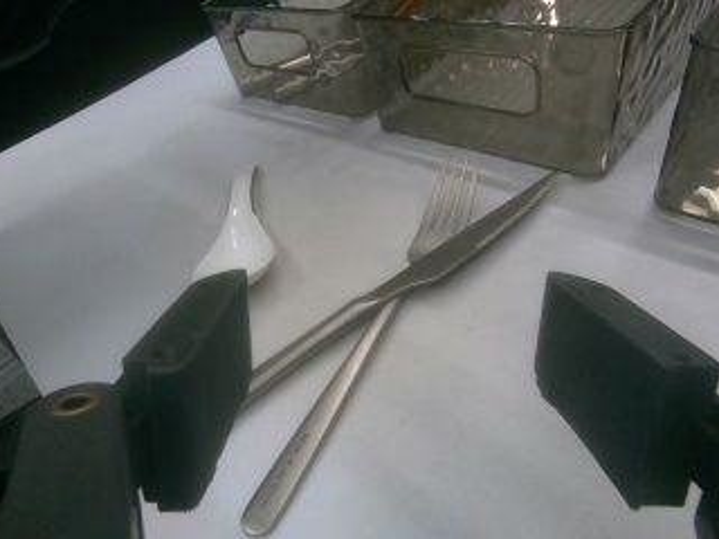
Operator: Distance, the fork near (358, 346) to the spot at pixel (304, 313)?
Robot: 1.5 in.
Operator: What is the depth value of the spot at pixel (50, 418)?
Robot: 2.4 in.
Operator: What's the z-distance of the fork near (358, 346) from the camera?
Robot: 8.2 in.
Operator: Give me the range from the camera to the spot at pixel (97, 167).
Robot: 15.5 in.
Operator: Judge whether the spot at pixel (434, 342) lies more than 20 in away from the camera.
Robot: No.
Operator: How far away does the spot at pixel (304, 313) sit from the point where this was shot?
Robot: 9.2 in.
